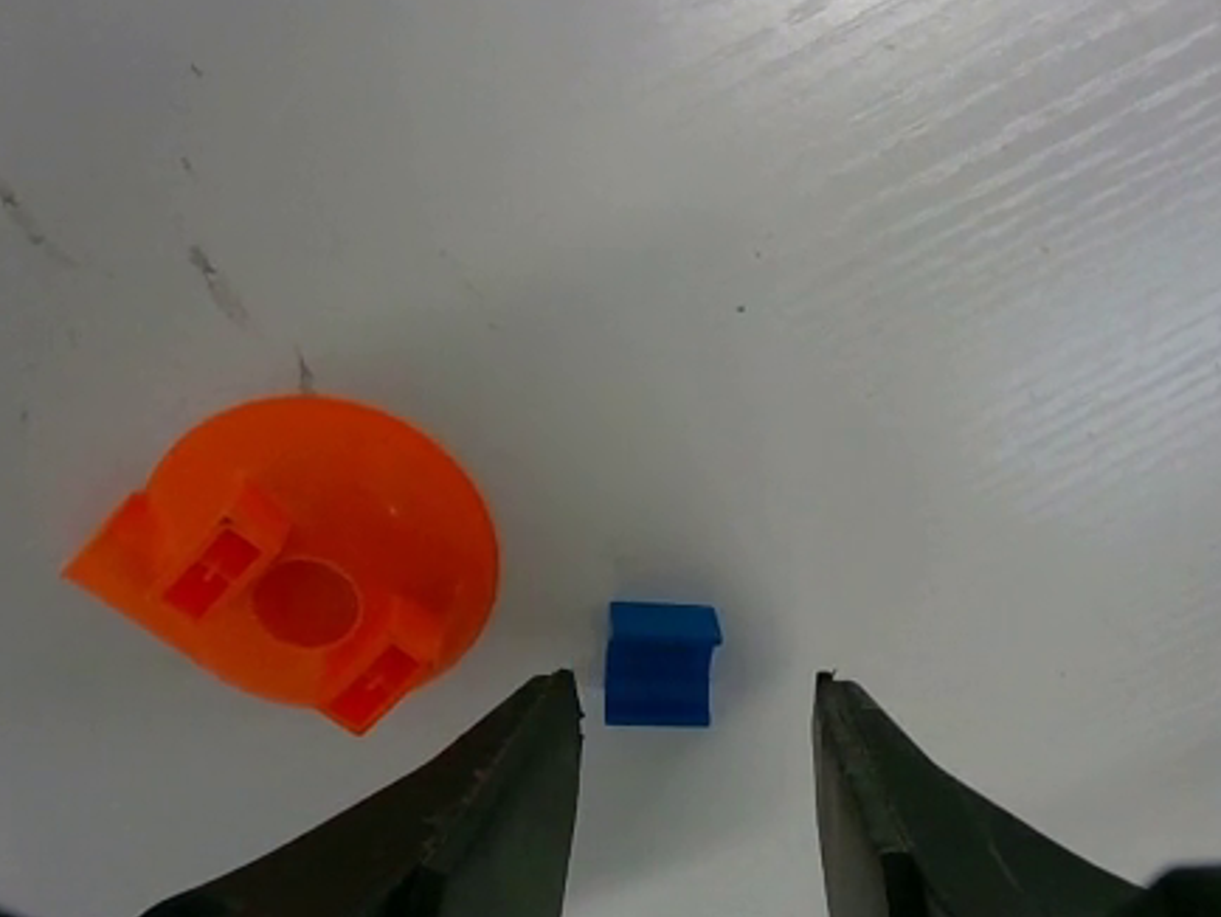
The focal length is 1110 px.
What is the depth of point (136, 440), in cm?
13.8
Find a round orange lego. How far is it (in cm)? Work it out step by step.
Pixel: (310, 547)
Edge pixels: (166, 453), (464, 649)
Size in pixels = sqrt((464 - 166)^2 + (649 - 453)^2) = 357 px
Real size ≈ 4.6 cm
Depth = focal length * real size / size in pixels = 1110 * 4.6 / 357 = 14.3 cm
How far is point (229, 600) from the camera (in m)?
0.14
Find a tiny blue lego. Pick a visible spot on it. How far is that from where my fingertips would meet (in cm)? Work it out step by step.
Where the fingertips would meet: pixel (692, 701), depth ≈ 14.9 cm
Tiny blue lego: pixel (659, 648), depth ≈ 15.7 cm
Forward = object depth - fingertip depth = 15.7 - 14.9 = 0.8 cm
Right of the fingertips ≈ -0.5 cm
Down from the fingertips ≈ -0.7 cm
Distance = sqrt(forward^2 + right^2 + down^2) = sqrt(0.8^2 + (-0.5)^2 + (-0.7)^2) = 1.2 cm
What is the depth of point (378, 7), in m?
0.12
